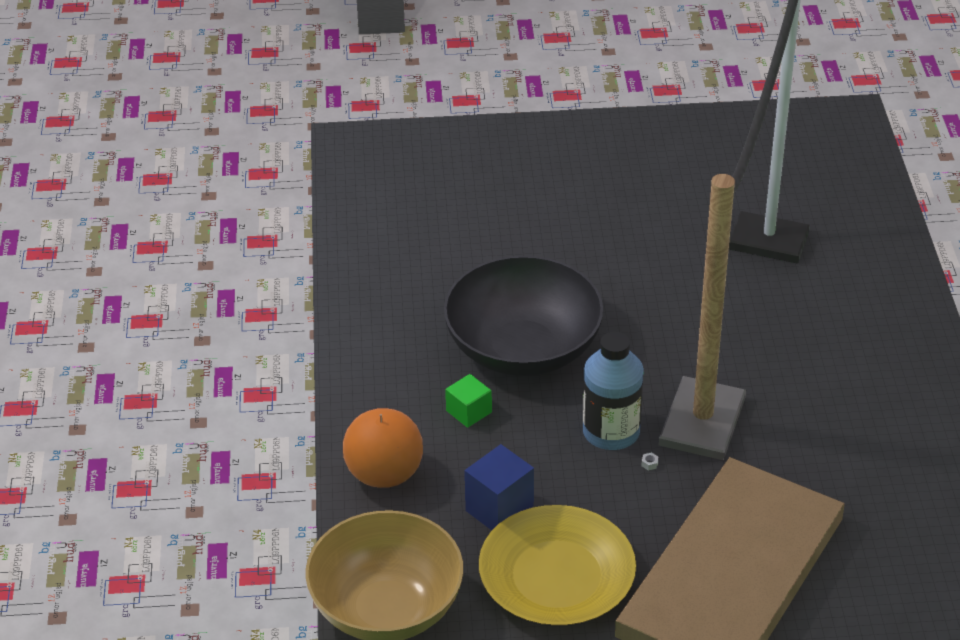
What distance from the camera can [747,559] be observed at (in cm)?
202.5

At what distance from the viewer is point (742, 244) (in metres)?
2.399

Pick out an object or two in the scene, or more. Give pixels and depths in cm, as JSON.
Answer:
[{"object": "box", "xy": [733, 560], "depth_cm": 202.4}, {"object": "block", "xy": [468, 400], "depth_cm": 218.2}]

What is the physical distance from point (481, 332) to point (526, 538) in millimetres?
314

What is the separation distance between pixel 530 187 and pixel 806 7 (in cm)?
159.3

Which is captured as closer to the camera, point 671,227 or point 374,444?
point 374,444

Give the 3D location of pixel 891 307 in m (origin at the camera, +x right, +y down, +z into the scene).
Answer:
(0.469, -0.014, 2.334)

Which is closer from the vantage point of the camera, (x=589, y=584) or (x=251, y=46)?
(x=589, y=584)

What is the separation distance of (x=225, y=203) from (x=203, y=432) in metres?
0.550

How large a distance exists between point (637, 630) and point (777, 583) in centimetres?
15.1

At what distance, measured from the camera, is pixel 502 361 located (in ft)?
7.214

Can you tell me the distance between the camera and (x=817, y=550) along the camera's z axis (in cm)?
204.2

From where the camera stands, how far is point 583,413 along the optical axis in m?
2.177

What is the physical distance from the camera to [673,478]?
7.028ft

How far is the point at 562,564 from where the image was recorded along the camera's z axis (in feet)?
6.731

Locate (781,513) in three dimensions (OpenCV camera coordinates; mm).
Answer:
(305, 196, 2069)

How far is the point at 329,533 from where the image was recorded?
201.8 cm

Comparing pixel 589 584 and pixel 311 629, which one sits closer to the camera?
pixel 589 584
